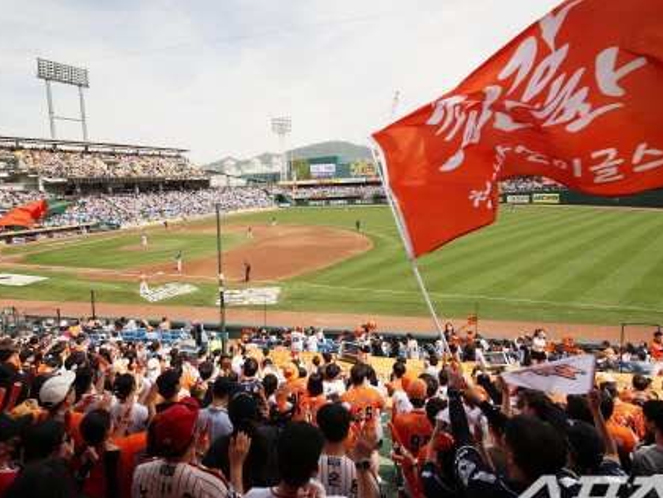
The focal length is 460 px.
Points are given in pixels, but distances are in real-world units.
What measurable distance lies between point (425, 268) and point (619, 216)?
31341mm

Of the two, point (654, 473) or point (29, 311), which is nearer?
point (654, 473)

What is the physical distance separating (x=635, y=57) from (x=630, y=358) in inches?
458

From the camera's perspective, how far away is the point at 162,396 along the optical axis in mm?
5044

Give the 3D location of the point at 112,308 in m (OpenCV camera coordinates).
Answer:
(-10.82, 2.91, 21.68)

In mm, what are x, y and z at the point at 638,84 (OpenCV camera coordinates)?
(2786, -1513, 4472)

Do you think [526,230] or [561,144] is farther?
[526,230]

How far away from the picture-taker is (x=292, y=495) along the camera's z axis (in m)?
2.70

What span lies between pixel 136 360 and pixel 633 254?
99.3ft

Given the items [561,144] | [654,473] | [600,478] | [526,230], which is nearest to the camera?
[600,478]

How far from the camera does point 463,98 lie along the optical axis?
5.48m

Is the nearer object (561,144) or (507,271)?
(561,144)

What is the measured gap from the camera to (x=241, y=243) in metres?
40.0

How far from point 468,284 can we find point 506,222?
77.8 ft

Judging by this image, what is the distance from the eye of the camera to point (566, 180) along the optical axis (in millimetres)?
5050

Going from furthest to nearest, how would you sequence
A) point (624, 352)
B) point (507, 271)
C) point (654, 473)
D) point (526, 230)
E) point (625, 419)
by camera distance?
1. point (526, 230)
2. point (507, 271)
3. point (624, 352)
4. point (625, 419)
5. point (654, 473)

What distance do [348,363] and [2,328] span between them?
50.4ft

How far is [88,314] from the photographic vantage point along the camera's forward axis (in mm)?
20262

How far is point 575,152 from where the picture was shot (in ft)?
16.1

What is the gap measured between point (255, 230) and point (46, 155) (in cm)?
4448

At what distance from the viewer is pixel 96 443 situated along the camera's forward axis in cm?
358

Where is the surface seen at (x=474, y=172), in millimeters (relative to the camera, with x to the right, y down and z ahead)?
(1633, -890, 5494)

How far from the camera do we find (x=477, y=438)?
3.65 meters
